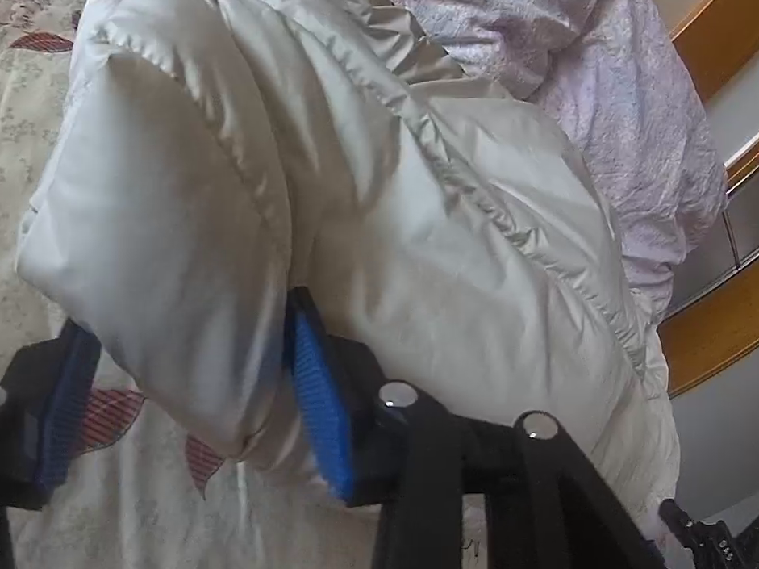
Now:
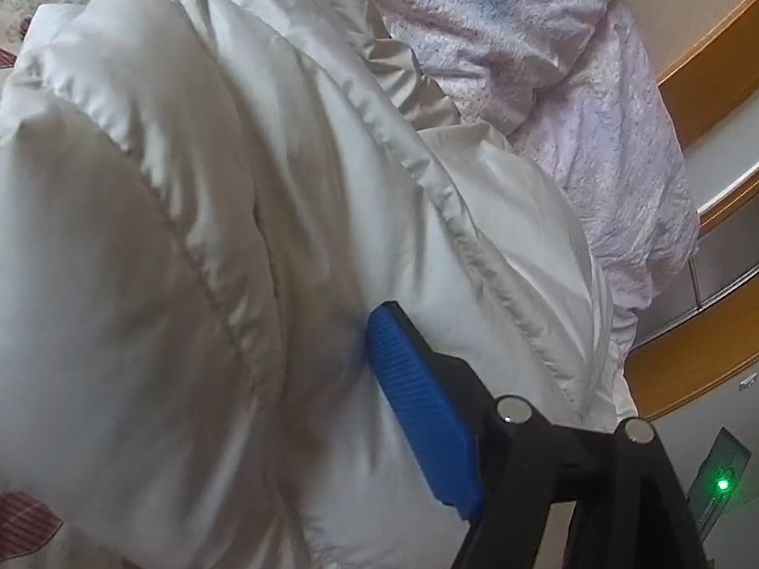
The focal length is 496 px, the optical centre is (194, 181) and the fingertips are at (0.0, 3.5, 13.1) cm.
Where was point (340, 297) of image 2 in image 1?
[333, 199]
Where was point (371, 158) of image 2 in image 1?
[352, 96]
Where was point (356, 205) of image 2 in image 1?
[342, 133]
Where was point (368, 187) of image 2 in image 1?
[351, 118]
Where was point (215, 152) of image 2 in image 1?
[232, 81]
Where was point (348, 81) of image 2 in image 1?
[331, 39]
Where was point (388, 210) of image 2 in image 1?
[368, 137]
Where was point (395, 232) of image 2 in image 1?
[376, 154]
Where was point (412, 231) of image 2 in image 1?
[390, 152]
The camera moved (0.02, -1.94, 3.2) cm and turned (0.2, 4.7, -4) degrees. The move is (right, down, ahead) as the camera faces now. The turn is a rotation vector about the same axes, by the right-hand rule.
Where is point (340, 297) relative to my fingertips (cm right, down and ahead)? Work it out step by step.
Match in image 1: (333, 199)
Lens distortion: small
Corrected for the turn = (333, 199) rotated by (-0.2, -4.7, 4) degrees = (288, 208)
Shift in y = 208 - 297 = -89 px
Pixels from centre = 208 - 181 = 27 px
Depth = (focal length * move down - pixels from centre * move ahead) / shift = (496 * (-1.94) - 27 * 3.2) / (-89) = (-962.24 - 86.4) / (-89) = -1048.64 / (-89) = 11.8 cm
Right of the camera ~ 3.7 cm
Down from the camera ~ 2.9 cm
Offset = (right, down, depth) - fingertips = (3.7, 2.9, 11.8) - (0.0, 3.5, 13.1) = (3.7, -0.6, -1.3) cm
Between the fingers? maybe
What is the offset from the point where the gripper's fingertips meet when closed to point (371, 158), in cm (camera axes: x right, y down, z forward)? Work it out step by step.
Match in image 1: (352, 96)
Lens distortion: too large to triangulate
Depth by eye ~ 12.5 cm
Right of the camera ~ 4.7 cm
Down from the camera ~ -0.6 cm
Offset = (right, down, depth) - fingertips = (4.7, -0.6, 12.5) - (0.0, 3.5, 13.1) = (4.7, -4.1, -0.6) cm
Between the fingers? no
